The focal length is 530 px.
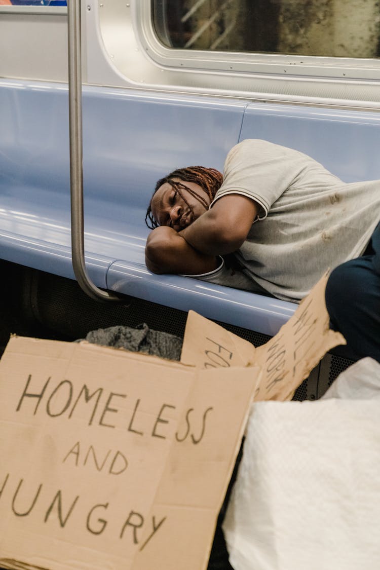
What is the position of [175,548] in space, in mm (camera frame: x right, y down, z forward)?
(-21, 368, 739)

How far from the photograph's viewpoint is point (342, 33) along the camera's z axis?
6.70ft

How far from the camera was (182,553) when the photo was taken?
28.9 inches

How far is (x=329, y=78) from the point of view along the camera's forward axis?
6.86ft

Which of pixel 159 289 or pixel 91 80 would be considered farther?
pixel 91 80

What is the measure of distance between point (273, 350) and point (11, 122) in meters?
2.32

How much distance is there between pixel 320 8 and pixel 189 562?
205 centimetres

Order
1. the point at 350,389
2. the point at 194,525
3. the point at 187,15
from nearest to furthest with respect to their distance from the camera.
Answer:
the point at 194,525 → the point at 350,389 → the point at 187,15

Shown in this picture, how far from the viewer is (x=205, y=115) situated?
2229 mm

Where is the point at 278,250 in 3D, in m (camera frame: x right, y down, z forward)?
(0.26, -0.10, 1.56)

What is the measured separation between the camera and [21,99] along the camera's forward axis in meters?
2.74

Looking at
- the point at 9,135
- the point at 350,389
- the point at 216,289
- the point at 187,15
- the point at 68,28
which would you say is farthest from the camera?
the point at 9,135

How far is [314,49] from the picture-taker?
2.12 metres

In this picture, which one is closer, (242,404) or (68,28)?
(242,404)

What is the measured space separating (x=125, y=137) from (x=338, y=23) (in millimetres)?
1025

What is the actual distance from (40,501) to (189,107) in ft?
5.97

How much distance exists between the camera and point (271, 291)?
5.15ft

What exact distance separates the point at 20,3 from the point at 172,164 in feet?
4.33

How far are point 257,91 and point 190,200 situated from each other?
815 mm

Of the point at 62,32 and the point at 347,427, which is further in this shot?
the point at 62,32

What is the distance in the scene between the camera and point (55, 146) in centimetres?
270

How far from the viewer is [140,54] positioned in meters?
2.51

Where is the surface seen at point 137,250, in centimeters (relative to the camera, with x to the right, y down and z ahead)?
(-21, -14, 209)
